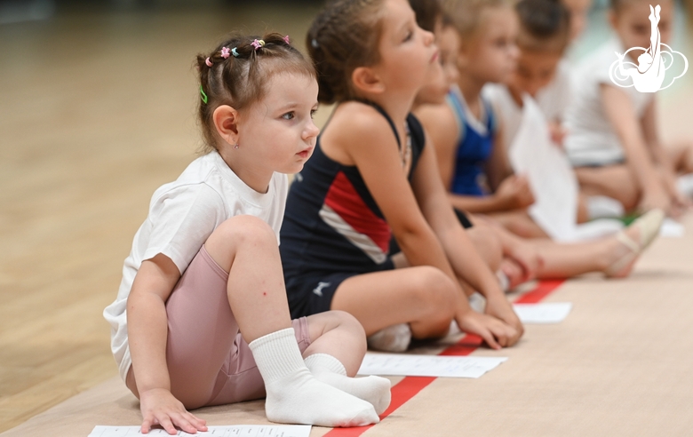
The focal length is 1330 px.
In camera coordinates, the navy blue leotard has a depth of 2.16 m.
The white t-shirt at pixel 190,226 has a depth from the camera of 1.75 m.
As for the young girl in white t-shirt at pixel 235,265 and the point at 535,183, the farther away is the point at 535,183.
The distance between the camera and the white sock at pixel 303,388 comes out to 1.73 m.
Relative to the camera, the point at 59,345 sits at a depth of 2.20 m.
Measured from the camera, the point at 362,283 is 2.07 m away.
